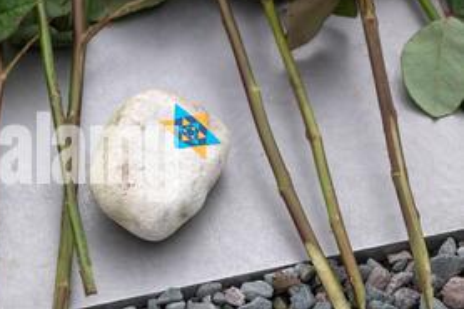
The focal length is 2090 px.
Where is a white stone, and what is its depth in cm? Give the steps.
Position in the image: (154, 166)
Edges: (132, 233), (179, 97)
Size in the image = sqrt((179 - 132)**2 + (233 - 97)**2) = 144 px
True size ~ 9.5 cm
Depth = focal length * true size / size in the image = 2090 * 9.5 / 144 = 137.9 cm
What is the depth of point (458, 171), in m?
1.460
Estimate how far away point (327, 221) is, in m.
1.421
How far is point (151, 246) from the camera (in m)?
1.418
